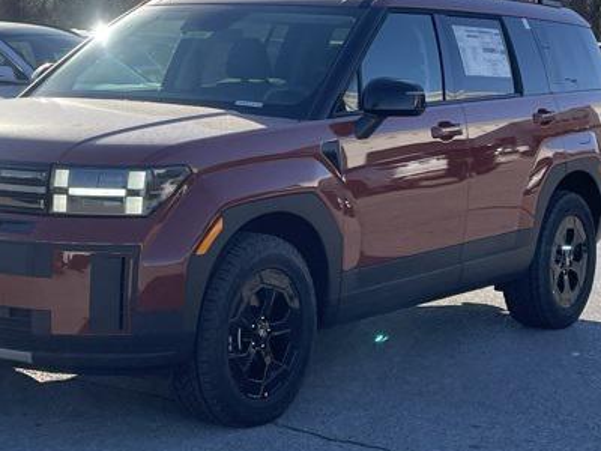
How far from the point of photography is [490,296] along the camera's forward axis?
8.64 metres

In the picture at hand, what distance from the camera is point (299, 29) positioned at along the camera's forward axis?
6049mm

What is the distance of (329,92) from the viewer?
569 cm

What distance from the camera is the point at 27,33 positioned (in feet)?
43.9

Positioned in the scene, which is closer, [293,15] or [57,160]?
[57,160]

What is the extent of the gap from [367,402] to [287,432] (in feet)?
2.07

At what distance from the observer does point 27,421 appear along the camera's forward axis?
5.30 metres

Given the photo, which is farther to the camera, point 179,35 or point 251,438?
point 179,35

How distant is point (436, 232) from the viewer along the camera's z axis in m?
6.29

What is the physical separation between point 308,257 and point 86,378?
123 cm

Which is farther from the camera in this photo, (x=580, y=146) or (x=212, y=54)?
(x=580, y=146)

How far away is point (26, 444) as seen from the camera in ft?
16.4

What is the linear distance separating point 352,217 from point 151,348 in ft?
4.19

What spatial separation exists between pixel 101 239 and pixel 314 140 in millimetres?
1208

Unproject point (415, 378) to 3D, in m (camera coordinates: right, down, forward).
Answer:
(0.57, 0.75, 6.35)

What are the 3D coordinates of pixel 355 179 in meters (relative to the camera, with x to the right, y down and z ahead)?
(0.24, -0.20, 5.68)

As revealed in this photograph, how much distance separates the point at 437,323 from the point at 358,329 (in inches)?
22.9

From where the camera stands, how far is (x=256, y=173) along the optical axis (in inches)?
202

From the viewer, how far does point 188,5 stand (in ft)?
21.4

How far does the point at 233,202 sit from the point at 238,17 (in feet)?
5.19

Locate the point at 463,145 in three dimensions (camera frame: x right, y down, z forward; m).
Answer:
(0.82, -0.41, 6.44)

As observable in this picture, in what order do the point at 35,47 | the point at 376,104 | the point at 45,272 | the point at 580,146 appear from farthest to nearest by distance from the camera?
the point at 35,47 → the point at 580,146 → the point at 376,104 → the point at 45,272

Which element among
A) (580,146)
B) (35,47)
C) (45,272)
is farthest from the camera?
(35,47)
